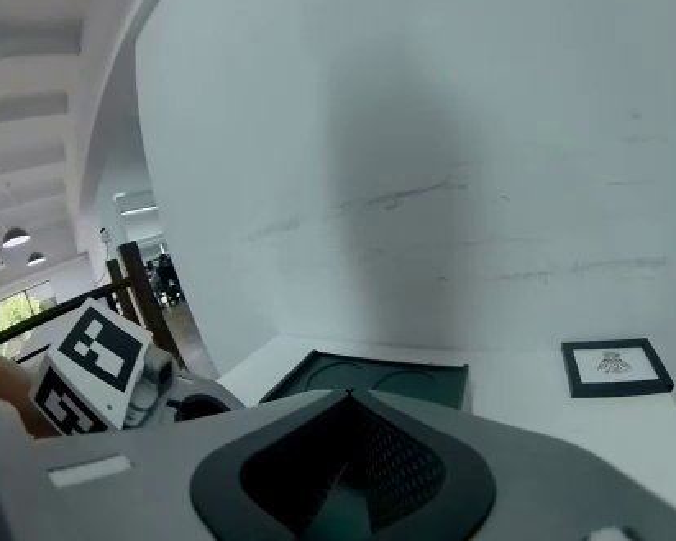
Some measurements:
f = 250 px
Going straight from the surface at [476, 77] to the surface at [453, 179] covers 0.151 metres.
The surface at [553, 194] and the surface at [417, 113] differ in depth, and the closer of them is the surface at [553, 194].
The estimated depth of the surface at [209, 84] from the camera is 0.527 metres.
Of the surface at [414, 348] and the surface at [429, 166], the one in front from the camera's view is the surface at [429, 166].
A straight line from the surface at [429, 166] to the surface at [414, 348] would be 0.333 metres long.
